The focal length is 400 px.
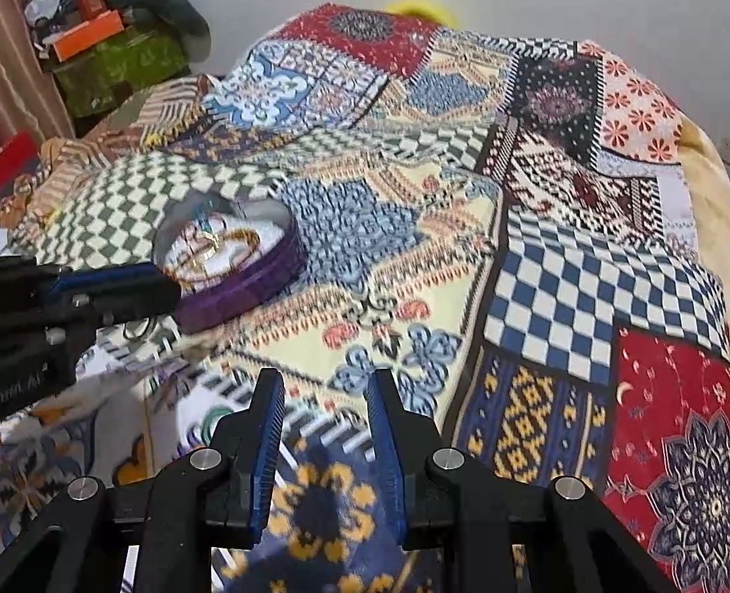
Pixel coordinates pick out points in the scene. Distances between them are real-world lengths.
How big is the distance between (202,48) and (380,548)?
6.262 feet

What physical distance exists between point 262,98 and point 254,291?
36.4 centimetres

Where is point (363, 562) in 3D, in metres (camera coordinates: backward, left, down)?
(-0.130, -0.002, 0.101)

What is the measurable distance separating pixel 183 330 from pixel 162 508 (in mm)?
192

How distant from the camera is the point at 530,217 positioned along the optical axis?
0.291 meters

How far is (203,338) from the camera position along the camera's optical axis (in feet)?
0.752

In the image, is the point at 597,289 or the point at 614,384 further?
the point at 597,289

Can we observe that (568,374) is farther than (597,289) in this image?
No

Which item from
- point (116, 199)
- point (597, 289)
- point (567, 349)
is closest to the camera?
point (567, 349)

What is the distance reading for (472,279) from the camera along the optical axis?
0.223 m

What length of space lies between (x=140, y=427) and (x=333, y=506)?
3.95 inches

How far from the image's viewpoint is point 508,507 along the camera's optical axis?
0.228 ft

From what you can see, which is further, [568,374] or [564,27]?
[564,27]

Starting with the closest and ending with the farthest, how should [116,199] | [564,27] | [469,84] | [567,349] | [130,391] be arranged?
[130,391] → [567,349] → [116,199] → [469,84] → [564,27]

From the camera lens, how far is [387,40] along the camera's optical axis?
1.864 feet

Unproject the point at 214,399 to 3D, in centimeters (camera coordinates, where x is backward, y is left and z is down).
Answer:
(-18.0, 7.1, 5.0)

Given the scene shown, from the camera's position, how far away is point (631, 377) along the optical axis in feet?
0.652

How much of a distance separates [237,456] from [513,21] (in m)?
1.420

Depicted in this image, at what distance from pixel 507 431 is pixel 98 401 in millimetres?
213

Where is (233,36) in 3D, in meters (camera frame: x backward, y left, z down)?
(-1.366, 0.517, -1.081)

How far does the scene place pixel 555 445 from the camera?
17.9 centimetres

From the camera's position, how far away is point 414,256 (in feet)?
0.740

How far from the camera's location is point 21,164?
849 mm
